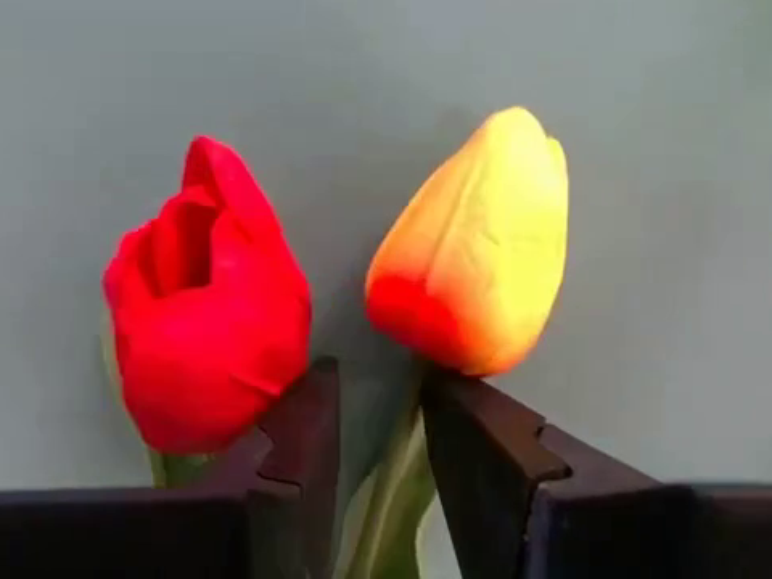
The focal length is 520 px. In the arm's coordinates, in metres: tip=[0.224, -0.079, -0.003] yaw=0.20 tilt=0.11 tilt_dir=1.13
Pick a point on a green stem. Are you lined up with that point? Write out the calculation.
Green stem: at (388, 484)
Where the gripper would land: (389, 370)
Error right in the picture ≈ -0.002 m
Error up in the picture ≈ -0.024 m
Picture right, in the arm's axes = (cos(yaw), sin(yaw)) = (cos(0.20), sin(0.20)) = (0.980, 0.199)
Picture up, in the arm's axes = (-sin(yaw), cos(yaw)) = (-0.199, 0.980)
Move = error right × picture right + error up × picture up = -0.002 × (0.980, 0.199) + (-0.024) × (-0.199, 0.980) = (0.003, -0.024) m
Target = tip + move = (0.224, -0.079) + (0.003, -0.024) = (0.227, -0.103) m
Distance to move = √(0.003² + (-0.024)²) = 0.024 m
Lined up (within 0.02 m)? 0.024 ≥ 0.02, so no
